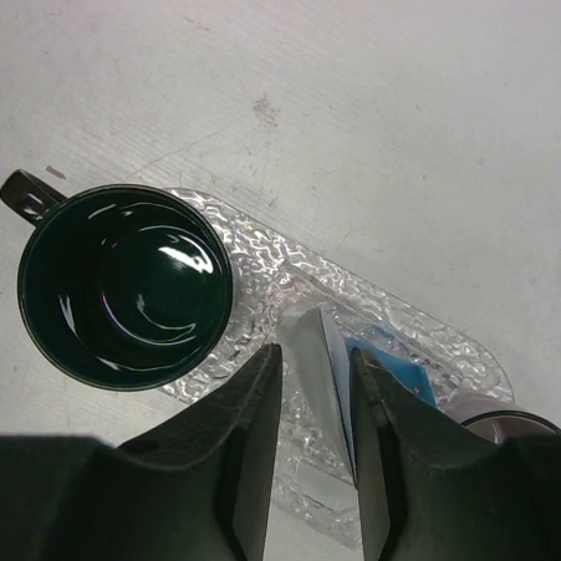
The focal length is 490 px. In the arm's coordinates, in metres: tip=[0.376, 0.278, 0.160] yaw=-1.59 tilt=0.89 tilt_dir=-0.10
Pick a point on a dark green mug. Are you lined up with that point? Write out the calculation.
Dark green mug: pixel (125, 285)
Spot straight below the gripper: (290, 331)
Error right in the picture ≈ -0.097 m
Error up in the picture ≈ 0.026 m
Picture right, in the arm's axes = (cos(yaw), sin(yaw)) = (cos(-1.59), sin(-1.59)) = (-0.019, -1.000)
Picture up, in the arm's axes = (-sin(yaw), cos(yaw)) = (1.000, -0.019)
Move = error right · picture right + error up · picture up = -0.097 · (-0.019, -1.000) + 0.026 · (1.000, -0.019) = (0.028, 0.097) m
Target = tip + move = (0.376, 0.278) + (0.028, 0.097) = (0.404, 0.375) m
Distance to move = √(0.028² + 0.097²) = 0.101 m
Lined up (within 0.02 m)? 0.101 ≥ 0.02, so no
